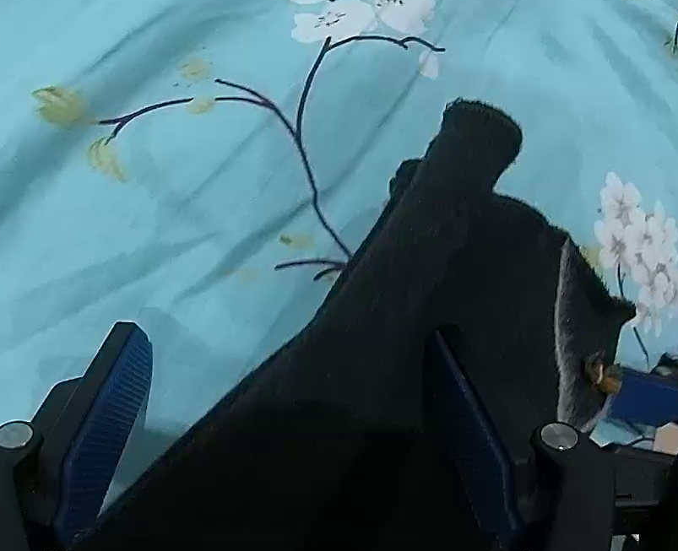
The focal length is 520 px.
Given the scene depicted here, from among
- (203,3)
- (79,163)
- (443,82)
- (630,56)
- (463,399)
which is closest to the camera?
(463,399)

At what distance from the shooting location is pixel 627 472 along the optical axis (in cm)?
7.7

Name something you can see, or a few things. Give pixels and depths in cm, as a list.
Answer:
- dark pants [357, 432]: 11.8 cm
- turquoise floral bedspread [2, 10]: 11.8 cm

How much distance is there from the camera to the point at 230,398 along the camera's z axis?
0.12 meters

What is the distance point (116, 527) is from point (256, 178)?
96 mm

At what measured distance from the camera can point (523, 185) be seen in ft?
0.56

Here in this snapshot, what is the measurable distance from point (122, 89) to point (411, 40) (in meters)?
0.10

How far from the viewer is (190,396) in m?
0.12

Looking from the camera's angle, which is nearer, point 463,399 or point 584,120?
point 463,399

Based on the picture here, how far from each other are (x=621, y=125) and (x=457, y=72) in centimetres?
9.5

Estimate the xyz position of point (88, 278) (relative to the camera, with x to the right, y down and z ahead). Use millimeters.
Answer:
(-61, 2, 117)

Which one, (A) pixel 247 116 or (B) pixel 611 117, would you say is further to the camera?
(B) pixel 611 117

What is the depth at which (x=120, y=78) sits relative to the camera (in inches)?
4.95

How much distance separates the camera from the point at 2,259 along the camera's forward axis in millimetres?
109

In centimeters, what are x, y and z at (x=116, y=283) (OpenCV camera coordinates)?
(-5.4, 0.3, 12.0)

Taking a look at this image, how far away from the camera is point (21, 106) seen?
0.11m

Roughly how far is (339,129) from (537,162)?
7.9cm

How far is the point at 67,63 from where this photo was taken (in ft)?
0.39
